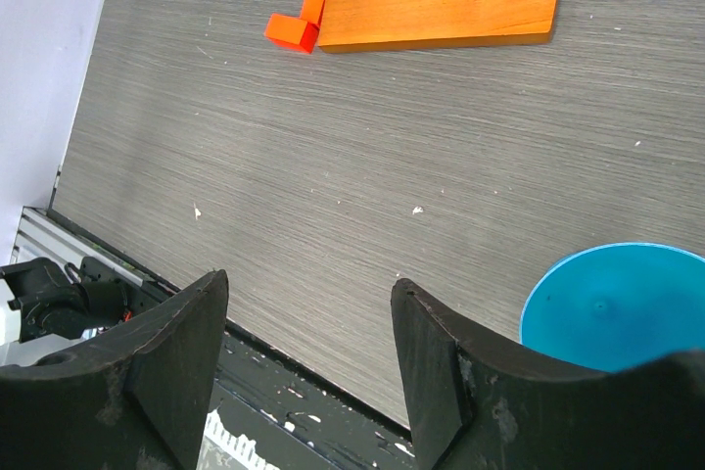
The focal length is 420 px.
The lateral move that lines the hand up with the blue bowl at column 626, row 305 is 21.8 cm to the right.
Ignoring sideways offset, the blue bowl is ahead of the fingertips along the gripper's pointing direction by 6.6 cm.
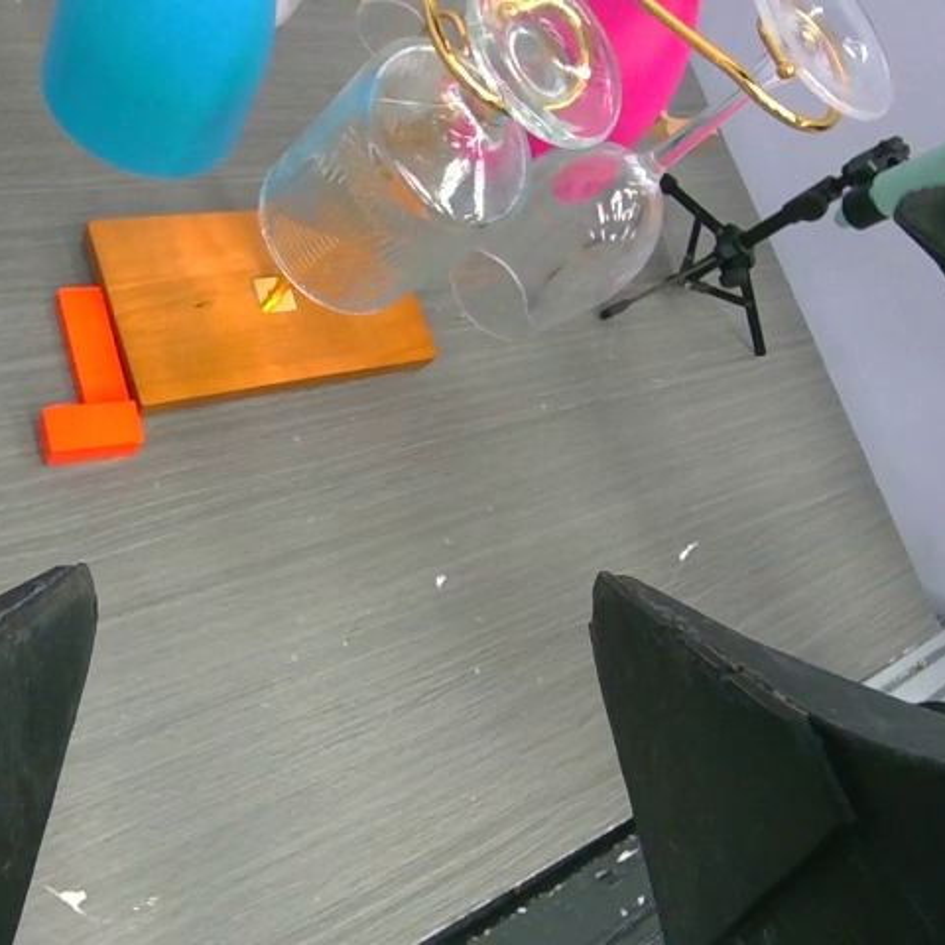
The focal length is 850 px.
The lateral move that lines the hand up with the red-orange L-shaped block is 13.8 cm to the left.
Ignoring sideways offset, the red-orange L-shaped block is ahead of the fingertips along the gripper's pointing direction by 23.2 cm.
